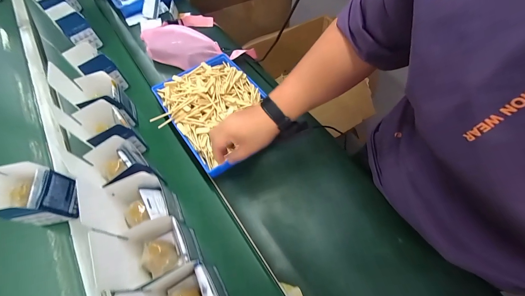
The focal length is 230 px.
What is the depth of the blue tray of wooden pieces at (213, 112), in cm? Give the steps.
Opposite edges: (172, 78), (238, 162)
Actual size ~ 27.7 cm
Size in pixels = sqrt((238 - 172)**2 + (162 - 78)**2) = 107 px
Distance from the camera = focal length * actual size / size in pixels = 230 * 27.7 / 107 = 59.5 cm
